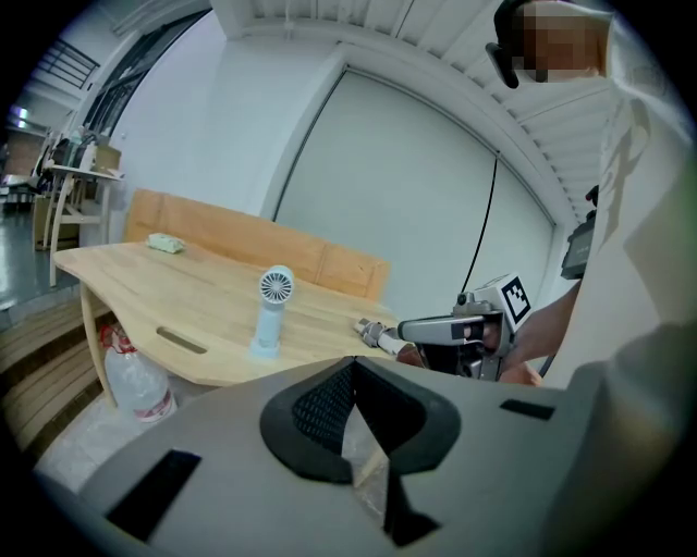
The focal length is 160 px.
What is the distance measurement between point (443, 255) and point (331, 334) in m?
1.287

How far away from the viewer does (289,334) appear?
392mm

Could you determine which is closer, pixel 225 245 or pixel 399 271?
pixel 225 245

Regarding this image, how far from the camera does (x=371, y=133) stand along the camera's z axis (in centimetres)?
105.3

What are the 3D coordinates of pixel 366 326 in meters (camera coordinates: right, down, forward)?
(0.048, 0.161, 0.513)

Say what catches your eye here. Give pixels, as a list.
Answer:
- plastic bottle (136, 380)

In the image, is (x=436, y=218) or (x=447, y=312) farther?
(x=447, y=312)

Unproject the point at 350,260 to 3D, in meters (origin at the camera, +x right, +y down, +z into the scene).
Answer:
(-0.008, -0.101, 0.994)

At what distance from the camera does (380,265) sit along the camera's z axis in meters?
1.040

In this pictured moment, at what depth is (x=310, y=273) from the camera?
37.59 inches

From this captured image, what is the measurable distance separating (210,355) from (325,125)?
1.522 m

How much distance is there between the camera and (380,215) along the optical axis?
47.15 inches

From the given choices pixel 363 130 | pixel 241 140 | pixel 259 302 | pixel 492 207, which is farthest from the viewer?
pixel 492 207

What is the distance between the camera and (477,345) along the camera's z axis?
0.591 feet

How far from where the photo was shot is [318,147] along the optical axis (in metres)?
1.029

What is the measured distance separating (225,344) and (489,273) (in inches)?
83.21

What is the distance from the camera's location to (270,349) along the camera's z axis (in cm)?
29.0

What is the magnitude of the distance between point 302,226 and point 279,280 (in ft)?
3.209
